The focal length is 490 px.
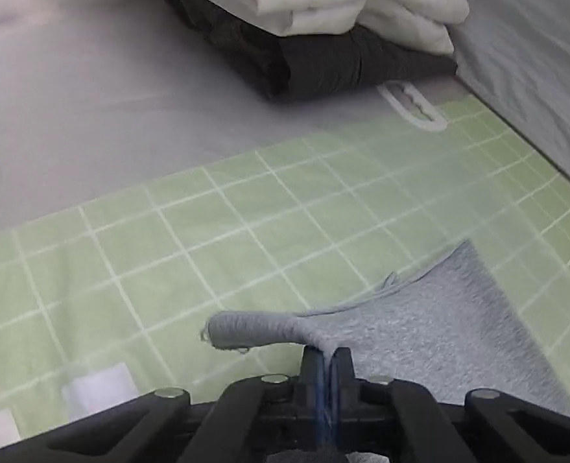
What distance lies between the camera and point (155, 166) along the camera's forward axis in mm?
340

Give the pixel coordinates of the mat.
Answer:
(82, 264)

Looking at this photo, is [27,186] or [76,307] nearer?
[76,307]

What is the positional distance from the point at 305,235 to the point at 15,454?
27.5 centimetres

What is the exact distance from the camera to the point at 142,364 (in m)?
0.24

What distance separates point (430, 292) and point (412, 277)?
1.7 centimetres

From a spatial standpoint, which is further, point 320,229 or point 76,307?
point 320,229

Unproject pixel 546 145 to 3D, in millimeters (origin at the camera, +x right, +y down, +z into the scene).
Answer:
(300, -102, 498)

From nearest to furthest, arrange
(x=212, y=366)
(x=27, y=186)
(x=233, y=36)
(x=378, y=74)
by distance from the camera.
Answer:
(x=212, y=366), (x=27, y=186), (x=233, y=36), (x=378, y=74)

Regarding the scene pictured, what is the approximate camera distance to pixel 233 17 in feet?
1.30

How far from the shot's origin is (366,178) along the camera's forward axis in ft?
1.27

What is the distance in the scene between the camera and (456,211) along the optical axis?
0.39m

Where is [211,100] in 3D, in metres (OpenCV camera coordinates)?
(-0.064, -0.112, 0.405)

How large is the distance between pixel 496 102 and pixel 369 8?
0.21 metres

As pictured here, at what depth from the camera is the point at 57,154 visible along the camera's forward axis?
32.4 centimetres

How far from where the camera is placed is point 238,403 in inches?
3.63

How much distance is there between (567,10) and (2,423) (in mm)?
617

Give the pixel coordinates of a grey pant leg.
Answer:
(419, 329)

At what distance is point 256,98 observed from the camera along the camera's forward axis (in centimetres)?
42.1
